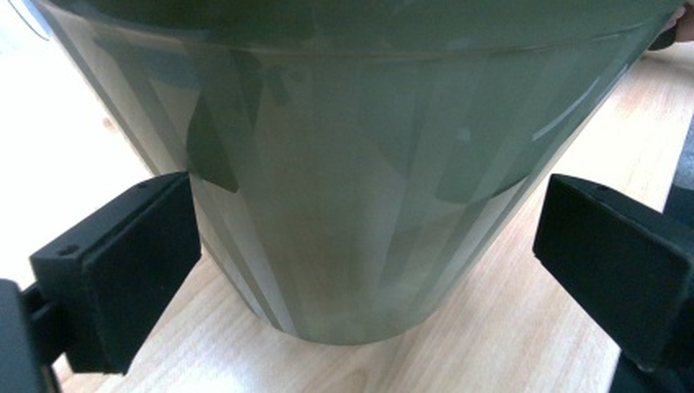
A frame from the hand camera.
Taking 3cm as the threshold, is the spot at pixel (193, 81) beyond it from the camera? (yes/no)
Yes
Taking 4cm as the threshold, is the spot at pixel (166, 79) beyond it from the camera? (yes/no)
Yes
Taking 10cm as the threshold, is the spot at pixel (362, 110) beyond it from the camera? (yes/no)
No
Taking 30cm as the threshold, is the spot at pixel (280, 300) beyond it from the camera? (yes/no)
No
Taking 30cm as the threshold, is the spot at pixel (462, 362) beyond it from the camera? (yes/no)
No
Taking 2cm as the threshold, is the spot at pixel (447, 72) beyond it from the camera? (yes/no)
Yes
